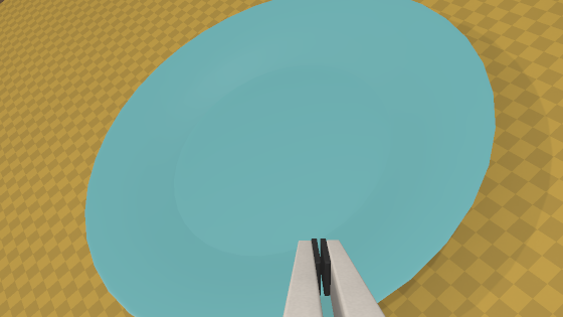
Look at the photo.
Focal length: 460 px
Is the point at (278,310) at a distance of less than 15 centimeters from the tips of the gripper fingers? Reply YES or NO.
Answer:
YES
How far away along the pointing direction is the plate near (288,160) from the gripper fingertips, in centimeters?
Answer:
12.1
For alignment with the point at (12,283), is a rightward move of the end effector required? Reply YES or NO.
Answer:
NO
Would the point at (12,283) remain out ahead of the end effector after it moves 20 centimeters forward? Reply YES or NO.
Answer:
NO
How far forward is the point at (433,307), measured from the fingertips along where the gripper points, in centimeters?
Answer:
3.8
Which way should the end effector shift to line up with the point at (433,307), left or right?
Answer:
right
